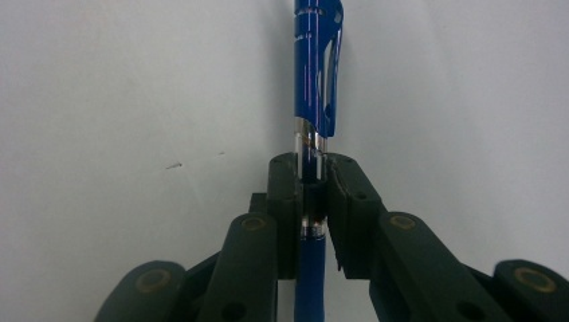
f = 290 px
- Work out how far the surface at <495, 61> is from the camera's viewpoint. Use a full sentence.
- The estimated depth of the surface at <495, 61> from the camera is 0.12 metres.
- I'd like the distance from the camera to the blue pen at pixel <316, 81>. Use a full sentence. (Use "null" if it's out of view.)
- The image puts the blue pen at pixel <316, 81> at a depth of 0.09 metres.
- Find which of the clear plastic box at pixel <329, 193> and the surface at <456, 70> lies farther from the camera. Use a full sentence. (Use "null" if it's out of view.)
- null
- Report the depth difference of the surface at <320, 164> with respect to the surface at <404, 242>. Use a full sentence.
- The surface at <320, 164> is farther from the camera than the surface at <404, 242> by 0.03 metres.
